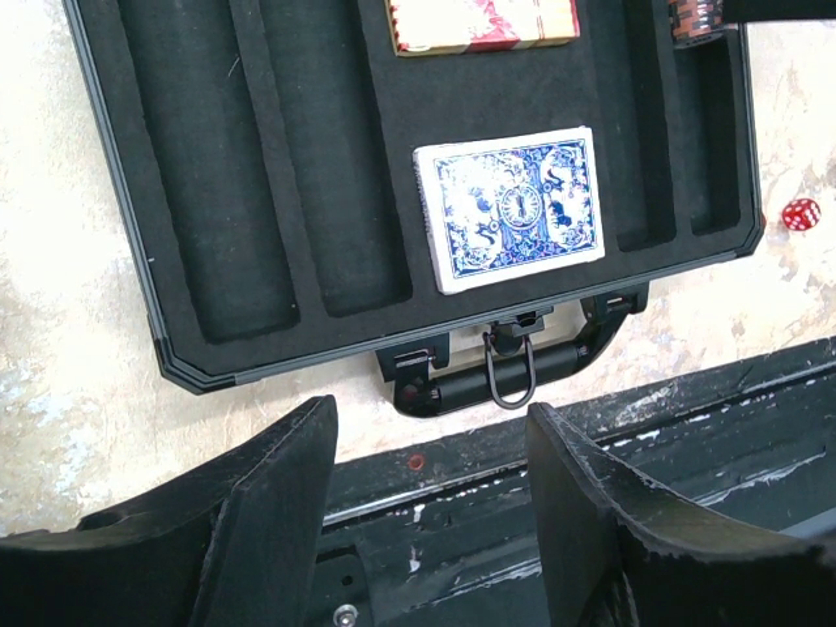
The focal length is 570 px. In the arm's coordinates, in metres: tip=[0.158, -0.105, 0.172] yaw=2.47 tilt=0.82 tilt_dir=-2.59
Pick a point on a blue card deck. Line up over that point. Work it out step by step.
Blue card deck: pixel (507, 188)
Where the gripper would land: (353, 350)
Gap right in the picture ~ 0.072 m
Gap up in the picture ~ 0.075 m
Picture right, in the arm's axes = (cos(yaw), sin(yaw)) = (cos(2.47), sin(2.47)) = (-0.783, 0.622)
Picture up, in the arm's axes = (-sin(yaw), cos(yaw)) = (-0.622, -0.783)
Move = gap right * picture right + gap up * picture up = 0.072 * (-0.783, 0.622) + 0.075 * (-0.622, -0.783) = (-0.103, -0.014) m
New position = tip + move = (0.158, -0.105) + (-0.103, -0.014) = (0.055, -0.119) m
Distance to move = sqrt((-0.103)**2 + (-0.014)**2) = 0.104 m
Lined up to begin with (within 0.02 m)? 0.104 >= 0.02, so no
